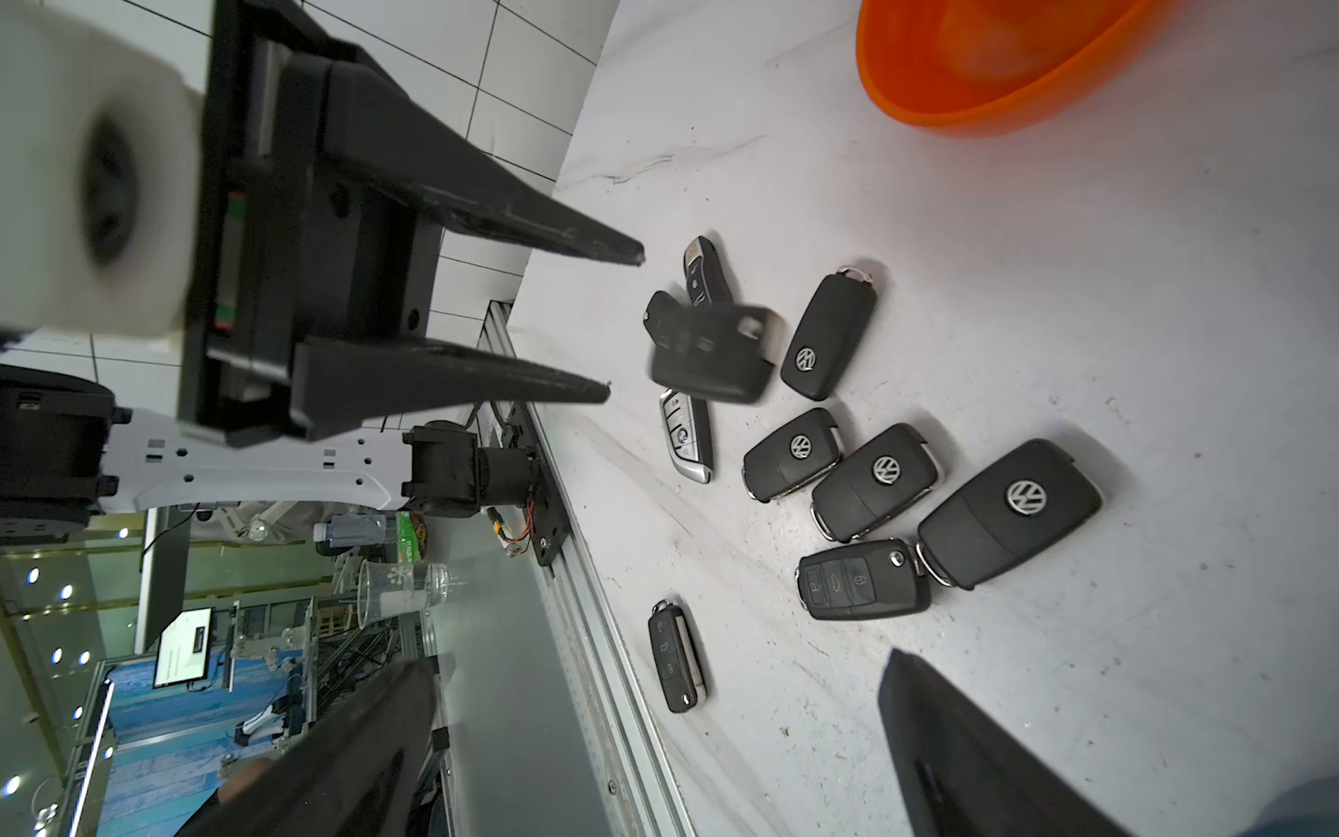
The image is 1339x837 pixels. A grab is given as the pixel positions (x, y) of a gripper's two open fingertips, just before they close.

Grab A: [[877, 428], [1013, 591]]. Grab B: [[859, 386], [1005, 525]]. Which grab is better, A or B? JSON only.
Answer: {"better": "A", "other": "finger_hits_object"}

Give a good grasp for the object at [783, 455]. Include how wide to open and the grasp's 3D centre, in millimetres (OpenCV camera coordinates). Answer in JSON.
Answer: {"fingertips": [[883, 418], [994, 605]], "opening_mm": 89, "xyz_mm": [133, 37, 220]}

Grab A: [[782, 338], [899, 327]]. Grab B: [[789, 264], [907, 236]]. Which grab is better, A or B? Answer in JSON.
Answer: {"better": "A", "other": "misses"}

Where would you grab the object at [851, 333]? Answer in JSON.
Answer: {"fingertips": [[805, 293], [865, 384]]}

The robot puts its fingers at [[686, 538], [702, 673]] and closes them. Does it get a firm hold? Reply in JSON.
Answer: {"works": false, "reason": "finger_hits_object"}

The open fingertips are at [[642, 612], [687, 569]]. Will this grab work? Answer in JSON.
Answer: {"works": false, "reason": "slips"}

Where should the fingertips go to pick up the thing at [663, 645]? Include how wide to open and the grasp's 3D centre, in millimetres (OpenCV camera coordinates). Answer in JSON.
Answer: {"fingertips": [[660, 594], [697, 718]], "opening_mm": 81, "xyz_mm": [20, 162, 346]}

